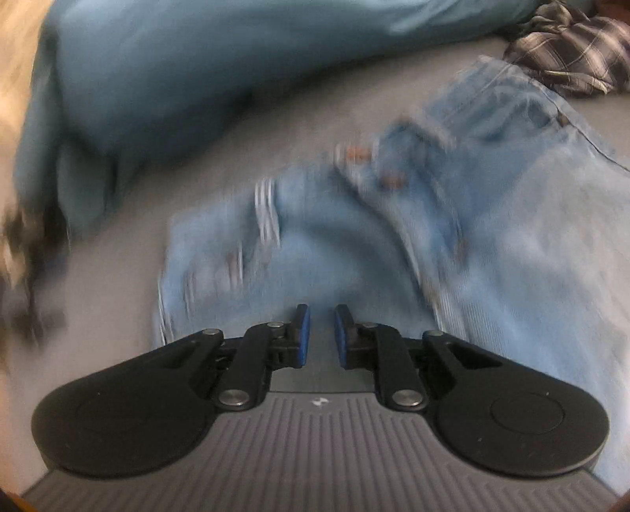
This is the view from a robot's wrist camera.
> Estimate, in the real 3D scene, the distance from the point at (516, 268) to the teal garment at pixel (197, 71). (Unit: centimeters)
Looks like 22.4 cm.
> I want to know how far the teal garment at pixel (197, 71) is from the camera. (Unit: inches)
Its depth is about 5.9 in.
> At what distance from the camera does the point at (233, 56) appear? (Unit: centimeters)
About 15.1 cm from the camera.
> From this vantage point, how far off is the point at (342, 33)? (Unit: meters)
The point at (342, 33) sits about 0.163 m away.
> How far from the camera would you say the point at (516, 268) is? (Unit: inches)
Maybe 4.7 in.
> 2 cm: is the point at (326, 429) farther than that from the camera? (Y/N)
Y
